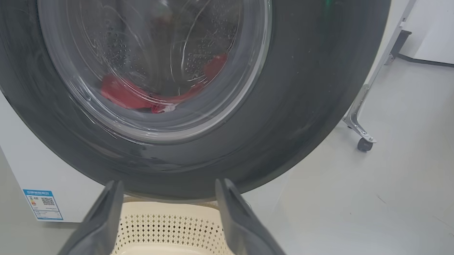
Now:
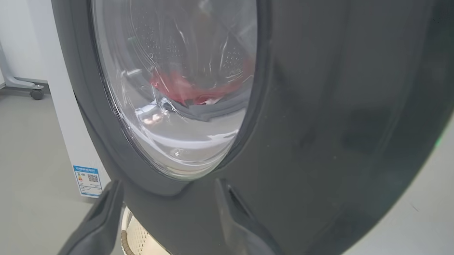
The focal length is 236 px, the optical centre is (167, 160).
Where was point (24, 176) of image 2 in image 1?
out of view
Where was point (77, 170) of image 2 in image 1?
[29, 194]
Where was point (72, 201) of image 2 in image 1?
[29, 228]
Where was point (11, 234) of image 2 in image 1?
out of view
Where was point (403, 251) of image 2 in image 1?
[370, 248]
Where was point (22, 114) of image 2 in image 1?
out of view
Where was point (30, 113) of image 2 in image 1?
out of view
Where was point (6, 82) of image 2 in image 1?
out of view
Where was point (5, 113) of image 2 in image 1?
out of view
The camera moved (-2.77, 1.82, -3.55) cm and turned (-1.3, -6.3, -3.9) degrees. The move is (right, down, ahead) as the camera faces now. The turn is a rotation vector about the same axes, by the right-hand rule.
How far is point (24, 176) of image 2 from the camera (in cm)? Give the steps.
In image 1: out of view, so can't triangulate
Estimated depth: about 72.7 cm
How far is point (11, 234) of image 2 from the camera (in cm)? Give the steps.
In image 1: out of view, so can't triangulate
Estimated depth: about 56.9 cm
